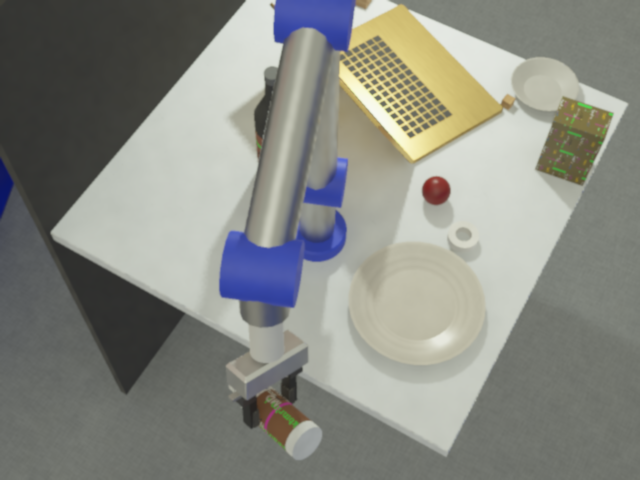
- Can you tell how far the spot at pixel (431, 432) is from the camera?
[1] 2.79 m
[2] 1.56 m
- [2] 1.56 m
- Say whether the spot at pixel (253, 418) is located less than 1.6 m from the camera that shot this.
[1] No
[2] Yes
- [2] Yes
- does the camera sit more than 1.3 m from the box at (574, 140)
[1] Yes
[2] No
- [1] Yes
- From this vantage point, how far off is the laptop at (412, 85)?
[1] 3.74 m
[2] 1.92 m
[3] 7.28 m
- [2] 1.92 m
